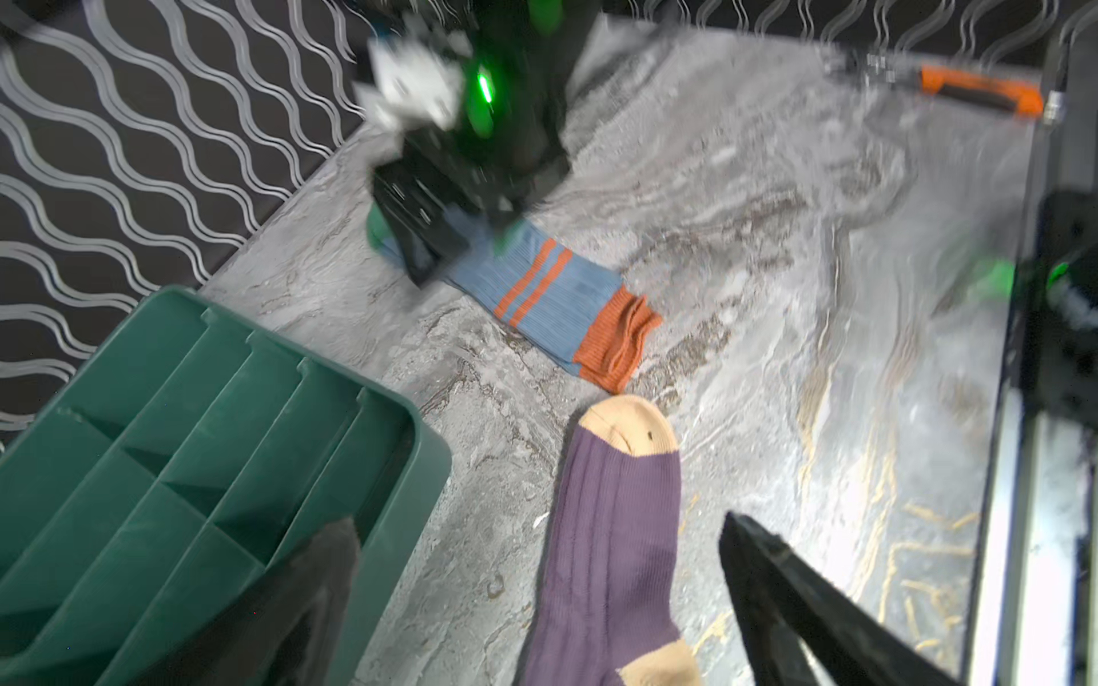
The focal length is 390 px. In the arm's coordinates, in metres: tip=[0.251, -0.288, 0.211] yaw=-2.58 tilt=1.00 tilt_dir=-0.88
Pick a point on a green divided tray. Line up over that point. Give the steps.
Green divided tray: at (211, 441)
Where the gripper would land: (595, 554)
Error right in the image: about -0.284 m
Error up in the image: about 0.074 m
Image right, in the arm's axes = (cos(yaw), sin(yaw)) = (cos(-2.58), sin(-2.58)) = (-0.846, -0.533)
Image up, in the arm's axes = (-sin(yaw), cos(yaw)) = (0.533, -0.846)
Move = error right * image right + error up * image up = -0.284 * (-0.846, -0.533) + 0.074 * (0.533, -0.846) = (0.280, 0.089) m
New position = tip + move = (0.251, -0.288) + (0.280, 0.089) = (0.531, -0.199) m
Distance to move = sqrt(0.280^2 + 0.089^2) = 0.294 m
Lined up already (within 0.02 m)? 0.294 >= 0.02, so no
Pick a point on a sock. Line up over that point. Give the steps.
Sock: at (551, 294)
Where the gripper would land: (595, 554)
Error right in the image: about -0.024 m
Error up in the image: about 0.200 m
Image right, in the arm's axes = (cos(yaw), sin(yaw)) = (cos(-2.58), sin(-2.58)) = (-0.846, -0.533)
Image up, in the arm's axes = (-sin(yaw), cos(yaw)) = (0.533, -0.846)
Move = error right * image right + error up * image up = -0.024 * (-0.846, -0.533) + 0.200 * (0.533, -0.846) = (0.127, -0.156) m
New position = tip + move = (0.251, -0.288) + (0.127, -0.156) = (0.378, -0.444) m
Distance to move = sqrt(0.127^2 + (-0.156)^2) = 0.201 m
Lined up already (within 0.02 m)? 0.201 >= 0.02, so no
